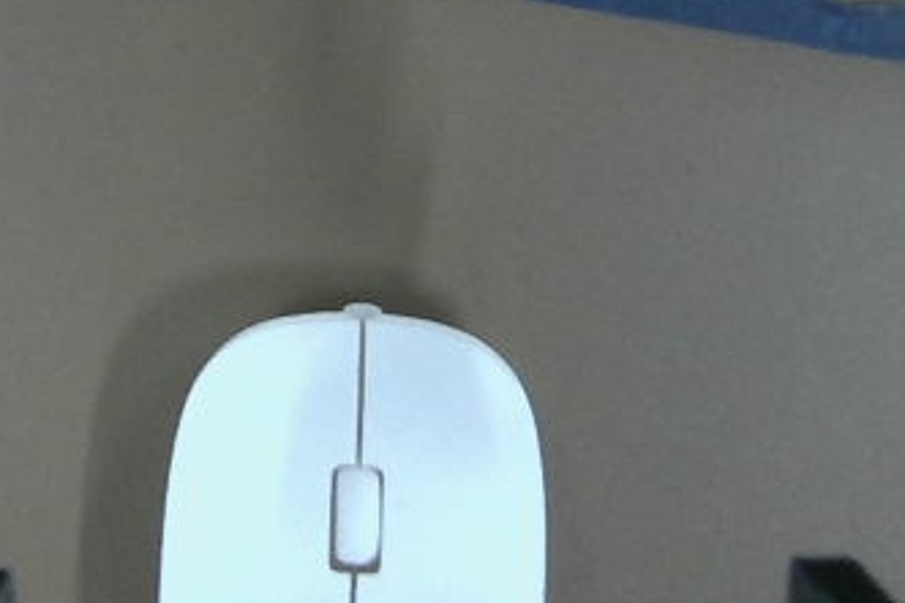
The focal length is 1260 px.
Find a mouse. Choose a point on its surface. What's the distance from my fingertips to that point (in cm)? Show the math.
Where the fingertips would meet: pixel (396, 602), depth ~ 16.0 cm
Mouse: pixel (353, 525), depth ~ 18.2 cm
Ahead = object depth - fingertip depth = 18.2 - 16.0 = 2.2 cm
Right of the fingertips ~ -0.5 cm
Down from the fingertips ~ -0.3 cm
Straight-line distance = sqrt(ahead**2 + right**2 + down**2) = sqrt(2.2**2 + (-0.5)**2 + (-0.3)**2) = 2.3 cm
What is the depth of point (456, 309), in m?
0.198
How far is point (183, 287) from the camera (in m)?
0.198
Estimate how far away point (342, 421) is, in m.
0.183
